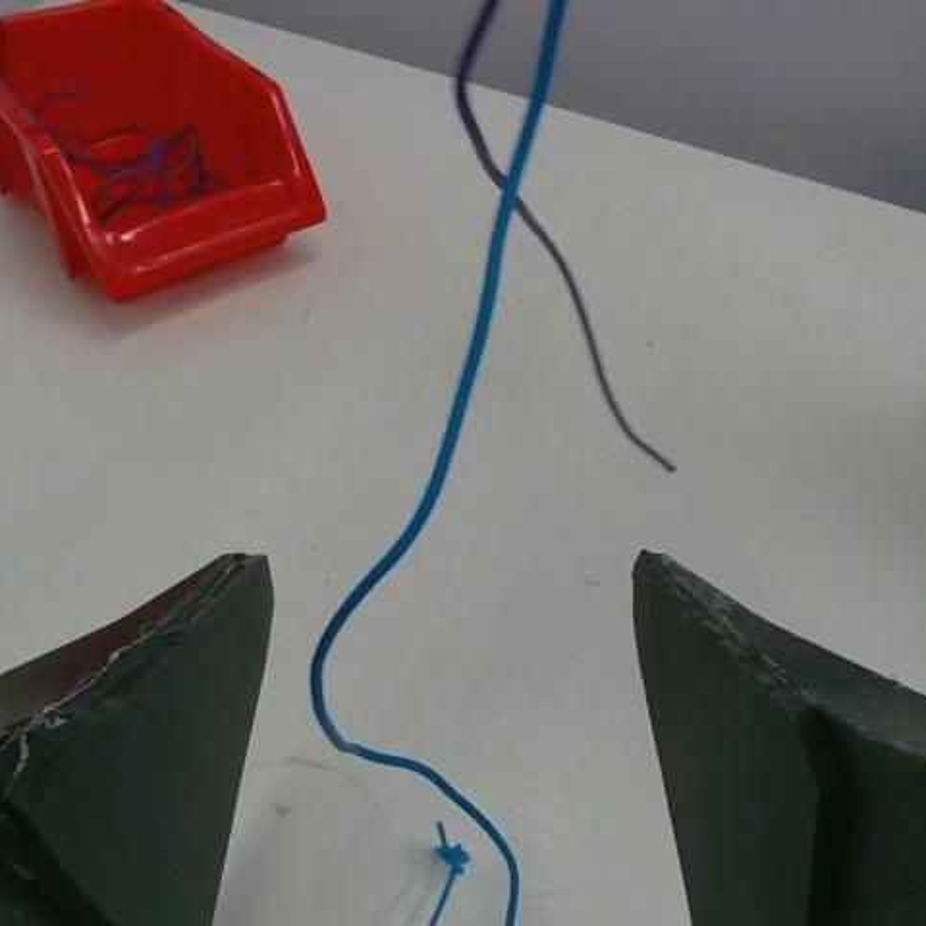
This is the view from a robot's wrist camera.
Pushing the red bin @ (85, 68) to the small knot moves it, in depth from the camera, closer
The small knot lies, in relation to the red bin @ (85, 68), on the right side of it in the image.
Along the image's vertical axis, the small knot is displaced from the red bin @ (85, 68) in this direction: down.
